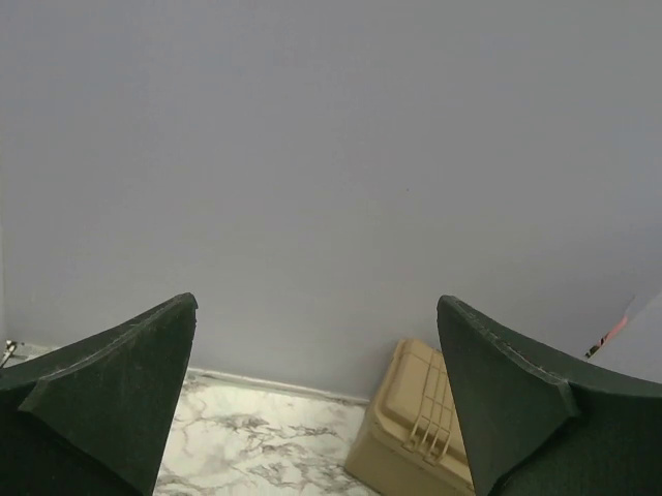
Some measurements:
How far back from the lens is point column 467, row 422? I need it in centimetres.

11.8 cm.

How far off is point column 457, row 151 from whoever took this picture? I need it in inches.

24.9 in.

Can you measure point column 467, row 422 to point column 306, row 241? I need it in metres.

0.583 m.

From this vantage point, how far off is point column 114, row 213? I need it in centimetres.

61.5 cm.

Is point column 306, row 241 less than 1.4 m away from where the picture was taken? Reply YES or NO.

YES.

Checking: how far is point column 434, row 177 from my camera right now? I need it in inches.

25.7 in.

